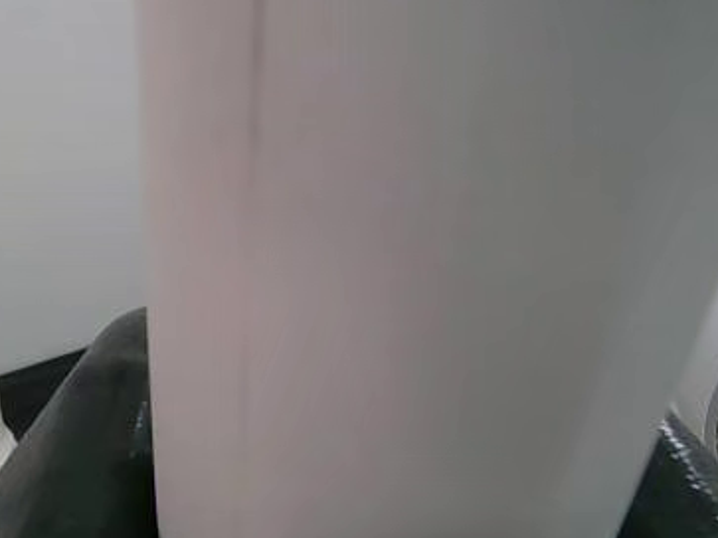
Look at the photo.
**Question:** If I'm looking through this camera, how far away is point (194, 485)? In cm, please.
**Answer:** 5.5 cm

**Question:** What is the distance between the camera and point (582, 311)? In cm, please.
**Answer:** 5.7 cm

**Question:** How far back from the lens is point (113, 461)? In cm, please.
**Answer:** 5.8 cm

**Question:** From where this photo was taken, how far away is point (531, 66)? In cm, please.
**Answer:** 4.9 cm

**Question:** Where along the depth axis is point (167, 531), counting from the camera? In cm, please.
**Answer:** 5.7 cm

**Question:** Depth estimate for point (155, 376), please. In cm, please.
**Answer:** 5.6 cm

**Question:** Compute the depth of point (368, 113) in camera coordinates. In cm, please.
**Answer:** 5.1 cm

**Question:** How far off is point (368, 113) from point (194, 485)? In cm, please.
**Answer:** 2.8 cm

